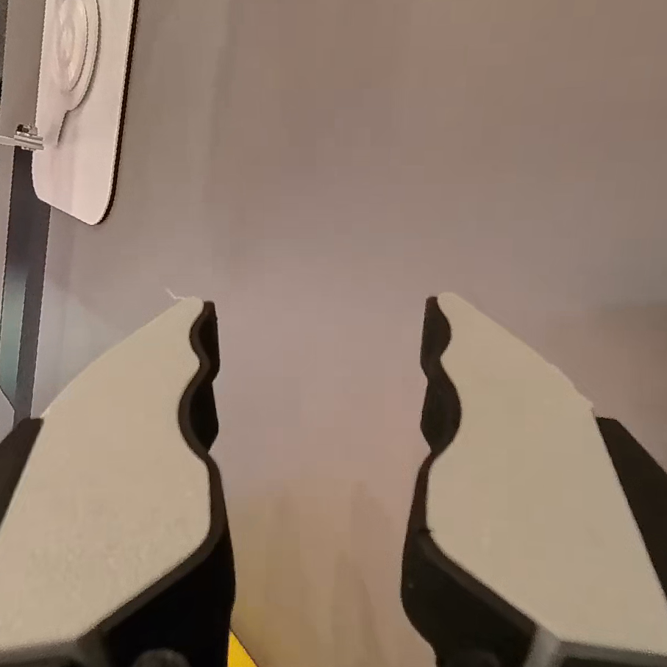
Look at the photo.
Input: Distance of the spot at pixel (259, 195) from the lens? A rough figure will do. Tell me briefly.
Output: 0.27 meters.
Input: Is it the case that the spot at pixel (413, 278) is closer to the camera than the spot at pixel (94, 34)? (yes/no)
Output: yes
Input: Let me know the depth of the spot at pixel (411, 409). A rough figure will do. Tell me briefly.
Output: 0.20 meters or so.
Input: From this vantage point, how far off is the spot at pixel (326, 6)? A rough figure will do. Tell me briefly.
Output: 0.24 meters or so.
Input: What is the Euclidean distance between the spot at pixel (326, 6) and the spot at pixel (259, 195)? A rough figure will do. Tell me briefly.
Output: approx 0.08 meters
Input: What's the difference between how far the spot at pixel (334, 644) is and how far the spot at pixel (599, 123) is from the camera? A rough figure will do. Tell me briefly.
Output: by 0.07 meters
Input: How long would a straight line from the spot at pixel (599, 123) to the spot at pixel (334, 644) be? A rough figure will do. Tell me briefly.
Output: 0.20 meters or so.
